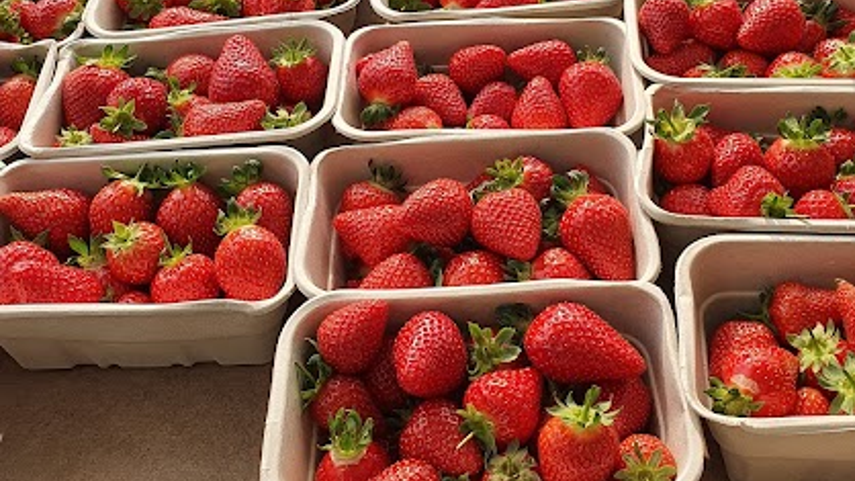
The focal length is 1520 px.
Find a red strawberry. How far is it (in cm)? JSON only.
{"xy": [430, 355], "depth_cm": 67.6}
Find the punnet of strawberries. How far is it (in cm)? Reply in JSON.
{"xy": [477, 414], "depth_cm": 65.5}
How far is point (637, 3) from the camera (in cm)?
87.9
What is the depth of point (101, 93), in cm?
84.7
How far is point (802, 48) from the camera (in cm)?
87.3
